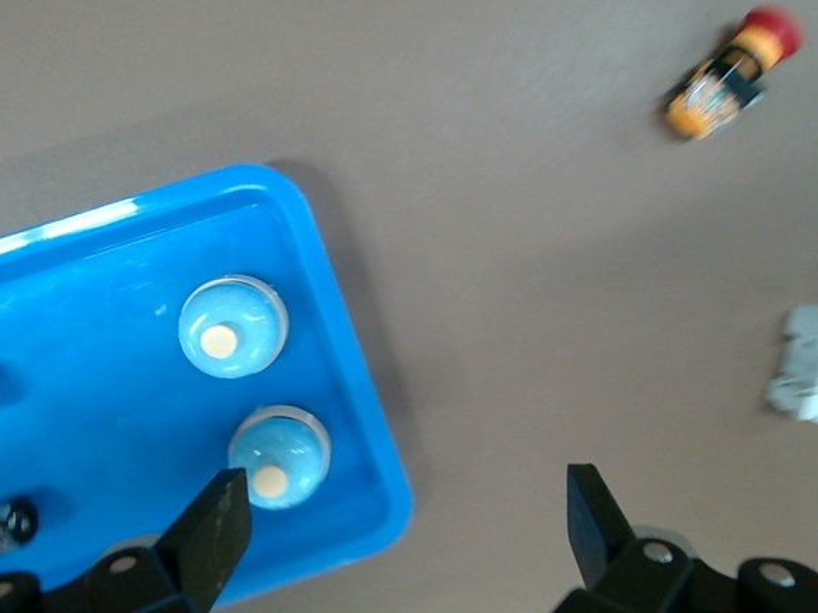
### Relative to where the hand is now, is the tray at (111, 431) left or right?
Left, that's it.

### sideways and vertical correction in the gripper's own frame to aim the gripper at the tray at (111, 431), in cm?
The gripper should go 20.6 cm to the left and 6.3 cm down.

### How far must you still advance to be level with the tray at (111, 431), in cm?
That'd be 18.6 cm.

